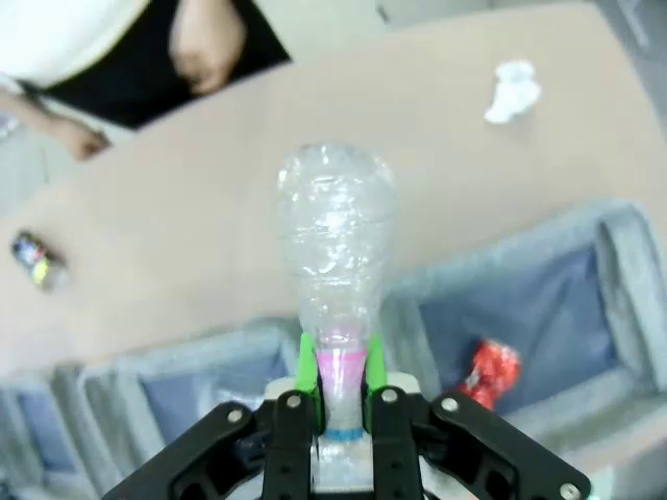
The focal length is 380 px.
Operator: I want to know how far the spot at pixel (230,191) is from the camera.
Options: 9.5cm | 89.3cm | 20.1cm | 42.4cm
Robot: 42.4cm
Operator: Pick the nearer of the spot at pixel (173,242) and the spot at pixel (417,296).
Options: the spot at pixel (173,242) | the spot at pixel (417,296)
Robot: the spot at pixel (417,296)
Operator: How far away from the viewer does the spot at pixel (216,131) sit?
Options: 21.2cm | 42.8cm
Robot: 42.8cm
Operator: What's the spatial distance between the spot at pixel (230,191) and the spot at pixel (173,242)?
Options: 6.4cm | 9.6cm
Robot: 9.6cm
